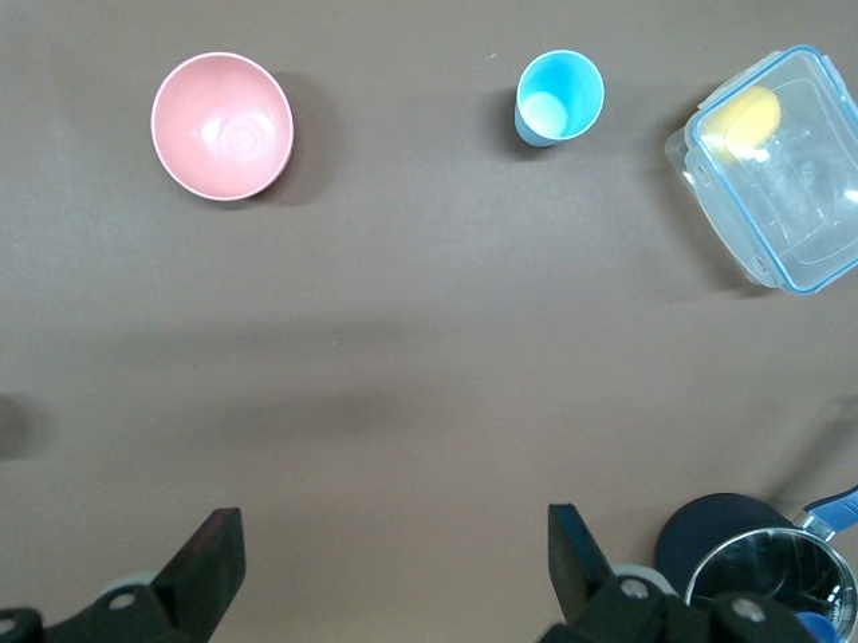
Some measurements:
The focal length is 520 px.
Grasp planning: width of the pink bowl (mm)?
134 millimetres
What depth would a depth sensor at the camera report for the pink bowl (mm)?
525 millimetres
